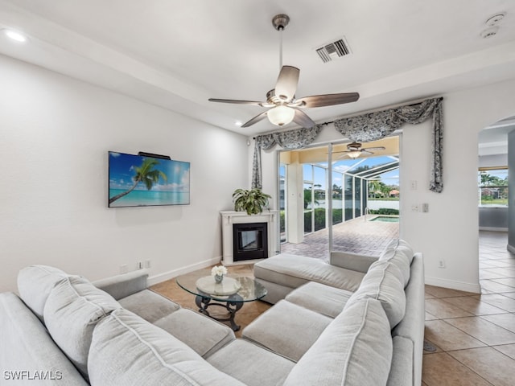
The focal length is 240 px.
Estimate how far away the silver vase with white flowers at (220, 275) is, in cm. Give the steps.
Endpoints: (219, 265), (219, 283)
Real span ≈ 18.0 cm
Apparent span = 283 − 265 = 18 px
Depth = focal length × real span / apparent span = 240 × 18.0 / 18 = 240.0 cm
